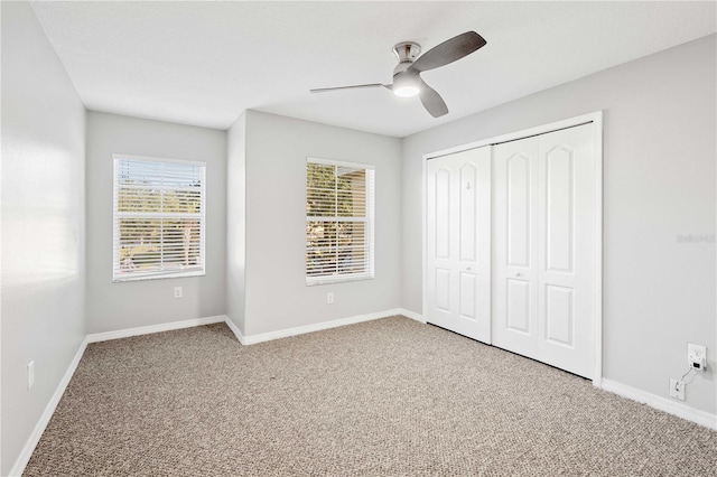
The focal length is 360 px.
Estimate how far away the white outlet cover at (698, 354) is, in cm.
235.0
